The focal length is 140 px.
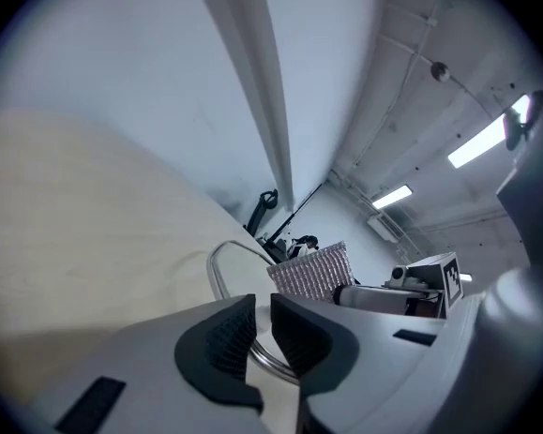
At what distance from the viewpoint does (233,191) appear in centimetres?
131.1

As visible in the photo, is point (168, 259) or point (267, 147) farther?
point (267, 147)

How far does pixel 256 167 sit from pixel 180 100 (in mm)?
919

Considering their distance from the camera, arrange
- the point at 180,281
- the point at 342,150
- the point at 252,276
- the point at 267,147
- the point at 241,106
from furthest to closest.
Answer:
1. the point at 342,150
2. the point at 267,147
3. the point at 241,106
4. the point at 252,276
5. the point at 180,281

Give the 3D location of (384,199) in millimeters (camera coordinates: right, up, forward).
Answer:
(2328, 380, 2506)

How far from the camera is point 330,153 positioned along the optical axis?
248.4cm

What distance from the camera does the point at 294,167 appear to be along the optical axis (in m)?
1.625

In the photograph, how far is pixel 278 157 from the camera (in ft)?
4.915

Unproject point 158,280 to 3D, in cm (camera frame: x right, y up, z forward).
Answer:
(-14.0, -7.9, 13.6)

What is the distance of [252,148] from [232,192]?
1.481ft

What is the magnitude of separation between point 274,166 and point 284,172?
0.910ft

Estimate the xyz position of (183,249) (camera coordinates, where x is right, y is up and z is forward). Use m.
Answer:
(-0.161, -0.060, 0.229)

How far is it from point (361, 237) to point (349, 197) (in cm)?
123.0

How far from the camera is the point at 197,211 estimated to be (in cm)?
44.3

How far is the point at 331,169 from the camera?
3684mm

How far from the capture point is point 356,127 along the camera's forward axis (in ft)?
6.853

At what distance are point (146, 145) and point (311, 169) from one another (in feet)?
7.254

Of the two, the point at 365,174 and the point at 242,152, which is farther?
the point at 365,174

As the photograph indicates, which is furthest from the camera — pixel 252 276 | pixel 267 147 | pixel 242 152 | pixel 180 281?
pixel 267 147

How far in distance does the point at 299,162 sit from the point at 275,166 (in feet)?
1.001

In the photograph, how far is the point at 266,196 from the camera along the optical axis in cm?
152.2

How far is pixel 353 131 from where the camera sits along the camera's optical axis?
222.9 centimetres

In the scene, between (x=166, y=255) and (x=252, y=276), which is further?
(x=252, y=276)
